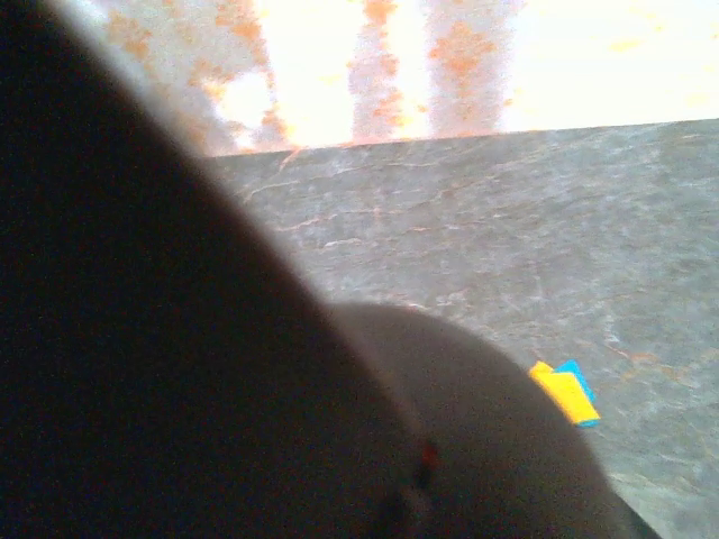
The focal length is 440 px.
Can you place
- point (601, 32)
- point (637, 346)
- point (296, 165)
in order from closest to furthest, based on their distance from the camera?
point (637, 346), point (601, 32), point (296, 165)

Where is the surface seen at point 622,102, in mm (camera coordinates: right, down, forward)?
(258, -163, 434)

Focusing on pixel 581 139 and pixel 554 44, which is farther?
pixel 581 139

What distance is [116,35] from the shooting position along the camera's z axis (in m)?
0.477

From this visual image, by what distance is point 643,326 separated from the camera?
33.0cm

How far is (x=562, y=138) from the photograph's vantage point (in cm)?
46.0

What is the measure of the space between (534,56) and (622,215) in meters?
0.170

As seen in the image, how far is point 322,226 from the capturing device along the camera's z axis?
18.38 inches

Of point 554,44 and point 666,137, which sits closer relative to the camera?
point 554,44

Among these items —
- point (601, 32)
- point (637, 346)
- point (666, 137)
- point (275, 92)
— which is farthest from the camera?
point (275, 92)

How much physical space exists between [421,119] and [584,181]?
185 mm

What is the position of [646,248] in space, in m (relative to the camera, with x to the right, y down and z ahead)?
(0.238, -0.014, 0.366)

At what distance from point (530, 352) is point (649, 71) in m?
0.290

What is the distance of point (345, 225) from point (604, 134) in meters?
0.285

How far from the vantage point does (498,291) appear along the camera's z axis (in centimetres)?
37.5

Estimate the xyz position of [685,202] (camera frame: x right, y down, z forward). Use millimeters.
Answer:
(283, -56, 382)

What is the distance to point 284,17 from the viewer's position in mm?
426

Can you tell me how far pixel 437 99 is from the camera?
0.470 m

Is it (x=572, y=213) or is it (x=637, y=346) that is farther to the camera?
(x=572, y=213)

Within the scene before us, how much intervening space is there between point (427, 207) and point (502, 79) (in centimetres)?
14.8

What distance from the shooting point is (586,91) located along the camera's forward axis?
16.96 inches

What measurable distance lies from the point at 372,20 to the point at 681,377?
15.45 inches

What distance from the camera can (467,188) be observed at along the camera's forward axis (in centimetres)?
45.1
